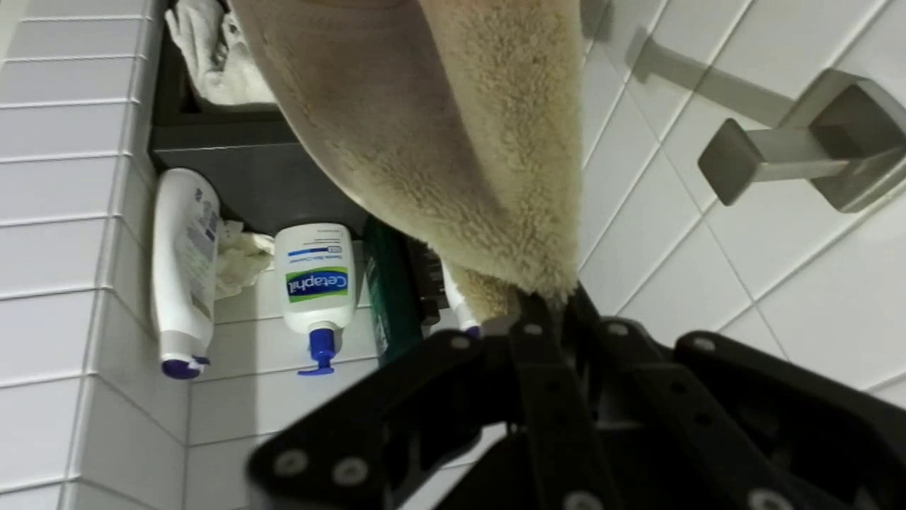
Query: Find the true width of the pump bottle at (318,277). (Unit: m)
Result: 0.091m
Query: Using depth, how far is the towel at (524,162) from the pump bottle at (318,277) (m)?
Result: 0.573m
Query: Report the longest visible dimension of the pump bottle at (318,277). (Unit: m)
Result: 0.199m
